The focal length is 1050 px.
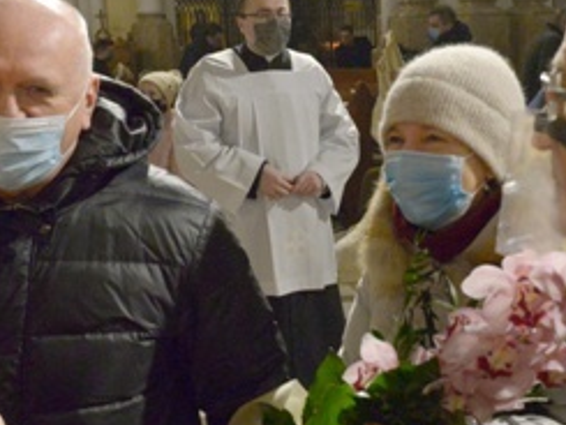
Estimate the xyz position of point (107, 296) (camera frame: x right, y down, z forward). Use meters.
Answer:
(-0.32, 0.16, 1.95)

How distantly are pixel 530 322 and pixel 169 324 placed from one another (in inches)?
29.6

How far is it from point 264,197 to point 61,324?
2707mm

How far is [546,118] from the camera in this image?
4.38 feet

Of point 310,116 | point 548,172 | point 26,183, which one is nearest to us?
point 548,172

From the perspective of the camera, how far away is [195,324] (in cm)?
204

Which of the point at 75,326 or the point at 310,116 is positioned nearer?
the point at 75,326

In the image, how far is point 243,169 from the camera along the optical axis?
180 inches

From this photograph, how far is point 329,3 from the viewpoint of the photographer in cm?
1845

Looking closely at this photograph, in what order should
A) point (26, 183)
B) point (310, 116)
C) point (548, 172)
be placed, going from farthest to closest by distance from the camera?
1. point (310, 116)
2. point (26, 183)
3. point (548, 172)

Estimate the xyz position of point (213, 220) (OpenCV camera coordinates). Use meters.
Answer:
(-0.13, 0.02, 2.07)

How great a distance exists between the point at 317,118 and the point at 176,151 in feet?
2.22

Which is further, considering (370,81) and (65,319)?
(370,81)

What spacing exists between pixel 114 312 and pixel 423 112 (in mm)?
739

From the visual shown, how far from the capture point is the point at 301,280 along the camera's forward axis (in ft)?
15.2

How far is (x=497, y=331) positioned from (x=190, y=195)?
80 centimetres

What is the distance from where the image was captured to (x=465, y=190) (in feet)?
6.87

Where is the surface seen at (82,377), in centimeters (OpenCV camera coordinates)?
(-37, 30, 193)

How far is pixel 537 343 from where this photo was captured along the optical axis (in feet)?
4.99

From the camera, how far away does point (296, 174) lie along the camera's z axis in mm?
4802

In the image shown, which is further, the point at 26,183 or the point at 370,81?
the point at 370,81

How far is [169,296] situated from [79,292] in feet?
0.55

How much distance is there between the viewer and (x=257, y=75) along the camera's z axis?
15.7 feet
